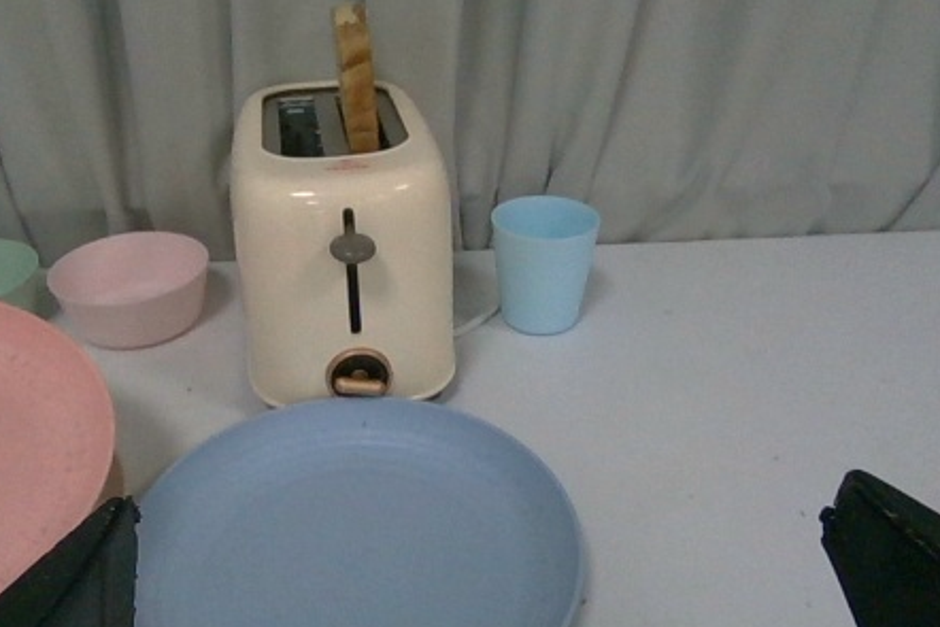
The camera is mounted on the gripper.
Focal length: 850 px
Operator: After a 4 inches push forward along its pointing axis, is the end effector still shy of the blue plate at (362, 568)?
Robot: Yep.
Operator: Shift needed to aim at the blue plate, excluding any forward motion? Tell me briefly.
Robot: Go 0.7 inches to the left and 10.2 inches down.
